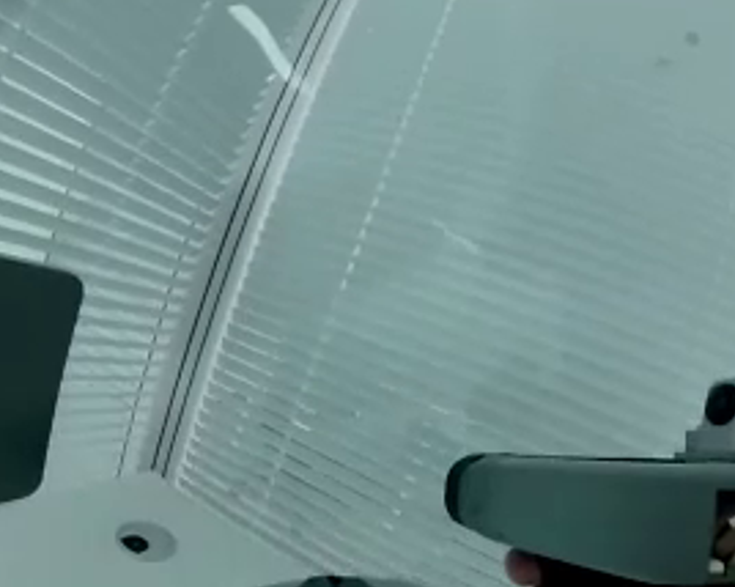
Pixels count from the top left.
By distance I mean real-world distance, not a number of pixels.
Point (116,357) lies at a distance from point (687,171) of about 692 millimeters.
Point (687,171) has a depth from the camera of 424 millimeters.
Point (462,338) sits 469 millimeters from the camera.
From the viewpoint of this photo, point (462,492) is 117 millimeters away.
